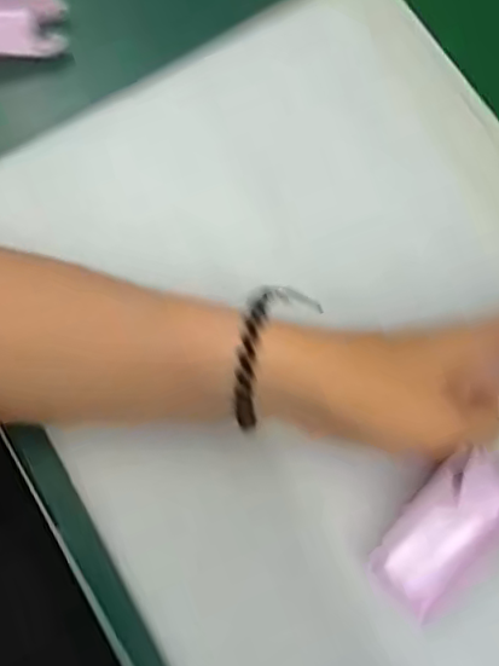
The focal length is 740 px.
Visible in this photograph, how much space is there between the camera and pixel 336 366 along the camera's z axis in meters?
0.329

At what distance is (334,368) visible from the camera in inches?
12.96

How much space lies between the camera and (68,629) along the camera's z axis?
0.399 meters

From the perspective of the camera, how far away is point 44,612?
0.399 metres

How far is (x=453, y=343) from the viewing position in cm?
33.6

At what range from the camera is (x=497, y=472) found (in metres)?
0.359

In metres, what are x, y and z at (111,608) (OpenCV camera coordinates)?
(-0.070, 0.141, 0.381)

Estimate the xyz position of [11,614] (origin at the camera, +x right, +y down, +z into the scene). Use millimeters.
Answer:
(-126, 149, 396)

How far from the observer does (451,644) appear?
36.2 cm

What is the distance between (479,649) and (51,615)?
0.221m

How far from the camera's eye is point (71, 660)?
1.289 ft

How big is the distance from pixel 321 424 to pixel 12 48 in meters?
0.303

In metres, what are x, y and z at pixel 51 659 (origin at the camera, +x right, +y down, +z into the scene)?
(-0.104, 0.172, 0.392)

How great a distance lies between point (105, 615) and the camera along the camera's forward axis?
0.380 m
